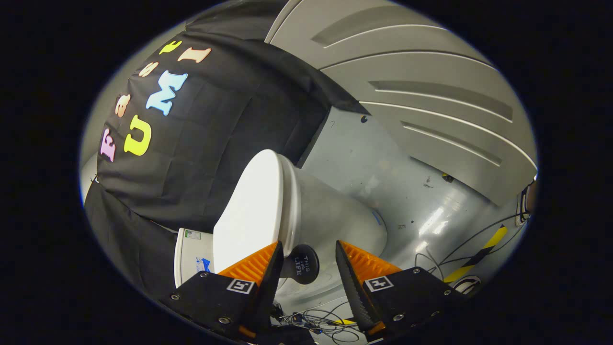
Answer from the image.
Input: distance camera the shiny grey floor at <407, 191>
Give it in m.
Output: The shiny grey floor at <407, 191> is at a depth of 0.452 m.
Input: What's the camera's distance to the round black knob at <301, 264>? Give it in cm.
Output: The camera sees the round black knob at <301, 264> at a depth of 12.0 cm.
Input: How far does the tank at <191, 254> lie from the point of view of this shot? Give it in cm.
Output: In camera coordinates, the tank at <191, 254> has a depth of 33.1 cm.
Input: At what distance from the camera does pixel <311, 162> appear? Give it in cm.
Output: The estimated depth of pixel <311, 162> from the camera is 92.5 cm.
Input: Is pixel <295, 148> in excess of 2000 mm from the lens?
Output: no
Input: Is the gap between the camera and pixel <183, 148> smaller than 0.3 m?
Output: no
